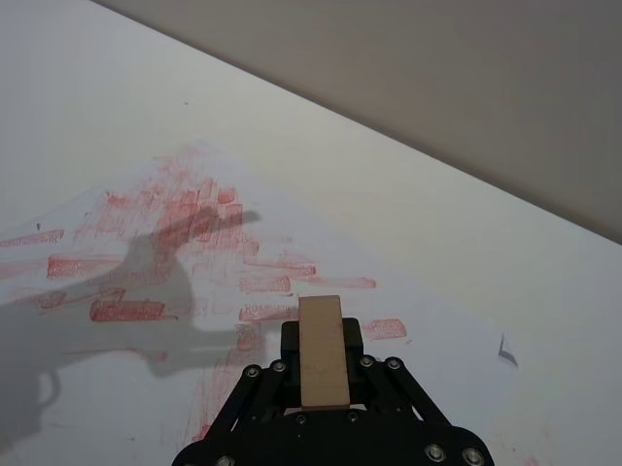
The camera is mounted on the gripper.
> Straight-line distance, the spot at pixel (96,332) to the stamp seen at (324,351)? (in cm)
Going straight from the spot at pixel (96,332) to the stamp seen at (324,351) covers 14.6 cm.
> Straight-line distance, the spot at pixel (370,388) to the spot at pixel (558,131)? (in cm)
Going straight from the spot at pixel (370,388) to the spot at pixel (558,131) covers 25.7 cm.
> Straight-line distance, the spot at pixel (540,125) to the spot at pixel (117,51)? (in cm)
Going straight from the spot at pixel (540,125) to the spot at pixel (117,51) covers 43.0 cm.
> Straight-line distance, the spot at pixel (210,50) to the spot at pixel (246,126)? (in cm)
Going straight from the spot at pixel (210,50) to the spot at pixel (246,126) covers 18.4 cm.
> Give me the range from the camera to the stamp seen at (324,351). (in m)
The camera is separated from the stamp seen at (324,351) by 0.143 m.
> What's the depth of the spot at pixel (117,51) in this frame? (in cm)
The depth of the spot at pixel (117,51) is 42.1 cm.
